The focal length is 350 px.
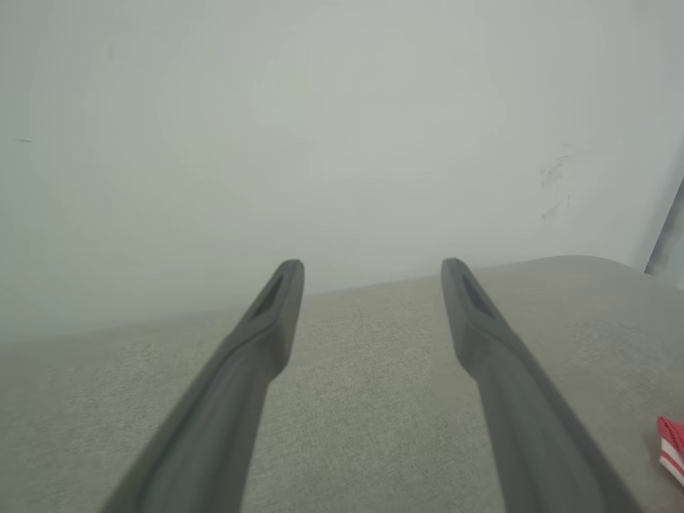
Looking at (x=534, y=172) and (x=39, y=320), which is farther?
(x=534, y=172)

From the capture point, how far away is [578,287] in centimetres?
43.6

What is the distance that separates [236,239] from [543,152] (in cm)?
58.6

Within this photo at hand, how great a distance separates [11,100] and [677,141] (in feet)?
4.03

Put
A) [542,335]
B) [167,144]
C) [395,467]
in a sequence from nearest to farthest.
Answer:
[395,467], [542,335], [167,144]

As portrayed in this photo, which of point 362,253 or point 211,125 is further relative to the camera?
point 362,253

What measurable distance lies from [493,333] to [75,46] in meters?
0.51

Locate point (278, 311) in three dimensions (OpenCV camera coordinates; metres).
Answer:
(-0.015, 0.013, 0.084)

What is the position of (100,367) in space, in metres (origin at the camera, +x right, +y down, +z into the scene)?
(-0.201, 0.092, 0.314)

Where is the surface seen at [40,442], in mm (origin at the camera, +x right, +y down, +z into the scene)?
(-194, 120, 242)

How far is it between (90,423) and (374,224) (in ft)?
1.42

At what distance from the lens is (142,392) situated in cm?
28.3

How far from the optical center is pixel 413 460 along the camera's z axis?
0.728 ft

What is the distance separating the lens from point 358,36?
462 millimetres

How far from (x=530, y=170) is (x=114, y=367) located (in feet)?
2.30

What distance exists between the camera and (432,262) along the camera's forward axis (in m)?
0.66

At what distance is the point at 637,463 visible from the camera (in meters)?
0.21

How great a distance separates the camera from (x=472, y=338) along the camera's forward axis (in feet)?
0.26

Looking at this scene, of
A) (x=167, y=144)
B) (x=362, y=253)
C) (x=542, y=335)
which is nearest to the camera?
(x=542, y=335)

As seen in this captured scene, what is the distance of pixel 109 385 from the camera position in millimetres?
293

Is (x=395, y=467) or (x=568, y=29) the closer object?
(x=395, y=467)

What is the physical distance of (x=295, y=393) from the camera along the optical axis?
0.27m

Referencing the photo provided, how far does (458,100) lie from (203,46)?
373mm
